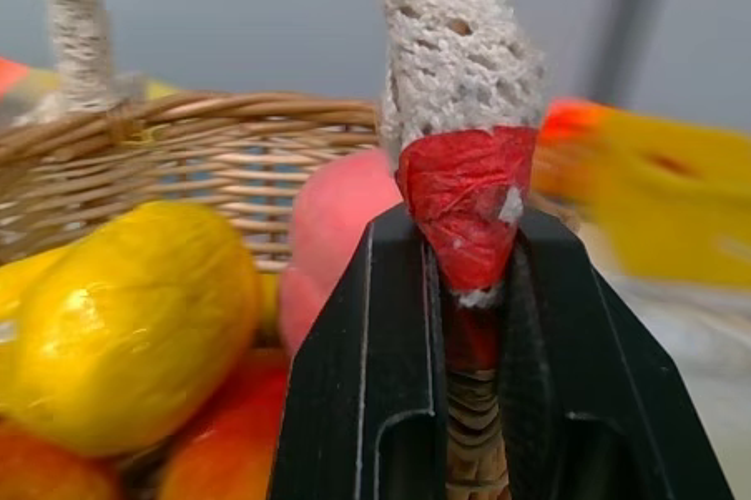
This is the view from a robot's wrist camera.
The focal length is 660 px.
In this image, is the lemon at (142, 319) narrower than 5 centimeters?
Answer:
no
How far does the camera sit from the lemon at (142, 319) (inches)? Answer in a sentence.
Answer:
From where the picture was taken, the lemon at (142, 319) is about 6.2 inches away.
